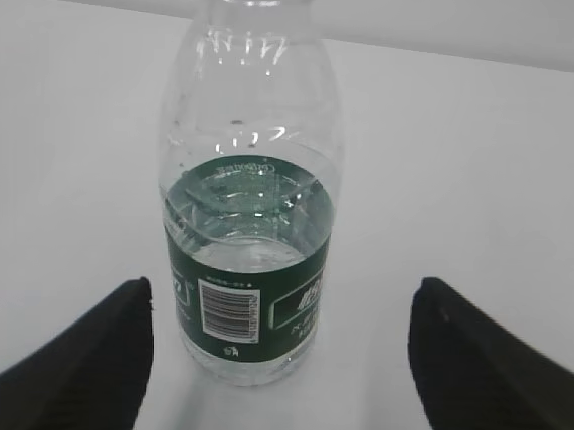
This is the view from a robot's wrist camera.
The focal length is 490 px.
Measured from the camera, pixel column 460, row 240 is 11 inches away.
The estimated distance from pixel column 405, row 318 to pixel column 443, row 17 is 12 inches.
By my estimate, pixel column 443, row 17 is 17 inches from the camera.
The z-distance from the camera to pixel column 131, row 44 is 17 inches.
Comparing how far pixel column 137, row 377 and pixel column 537, row 49 are from the camera, the farther is pixel column 537, row 49.
Looking at pixel column 507, row 148 and pixel column 405, row 318, the camera sits closer to pixel column 405, row 318.
